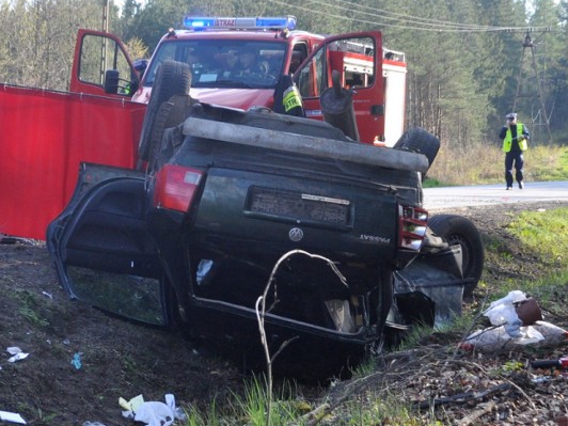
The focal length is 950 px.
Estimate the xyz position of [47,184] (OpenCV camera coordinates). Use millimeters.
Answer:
(-2263, -276, 9152)

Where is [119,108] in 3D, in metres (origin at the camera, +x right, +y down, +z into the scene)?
(-1.62, -1.03, 9.39)

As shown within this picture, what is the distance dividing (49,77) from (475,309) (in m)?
29.4

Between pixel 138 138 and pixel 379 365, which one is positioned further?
pixel 138 138

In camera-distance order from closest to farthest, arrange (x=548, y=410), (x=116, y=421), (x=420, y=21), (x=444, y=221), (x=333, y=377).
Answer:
(x=548, y=410) < (x=116, y=421) < (x=333, y=377) < (x=444, y=221) < (x=420, y=21)

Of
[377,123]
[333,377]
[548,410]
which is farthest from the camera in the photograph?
[377,123]

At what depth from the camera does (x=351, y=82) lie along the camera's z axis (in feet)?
38.1

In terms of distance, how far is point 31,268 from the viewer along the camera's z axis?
7772 millimetres

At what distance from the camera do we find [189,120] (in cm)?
571

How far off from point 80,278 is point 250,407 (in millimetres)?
3192

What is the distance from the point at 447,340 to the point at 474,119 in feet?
215

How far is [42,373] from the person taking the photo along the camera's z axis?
5.32 m

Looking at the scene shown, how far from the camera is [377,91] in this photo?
10008 millimetres

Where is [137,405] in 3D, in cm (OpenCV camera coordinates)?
(-84, 109, 543)

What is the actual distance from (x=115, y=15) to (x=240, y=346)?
2552 inches

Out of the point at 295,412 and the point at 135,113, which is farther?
the point at 135,113

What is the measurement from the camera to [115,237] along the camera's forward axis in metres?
7.11

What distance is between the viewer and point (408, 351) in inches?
221

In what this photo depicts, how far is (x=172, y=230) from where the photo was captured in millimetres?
5694

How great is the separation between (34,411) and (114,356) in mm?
1296

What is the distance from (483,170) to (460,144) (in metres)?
24.2

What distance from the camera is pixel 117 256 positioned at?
711 cm

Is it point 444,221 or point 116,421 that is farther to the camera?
point 444,221
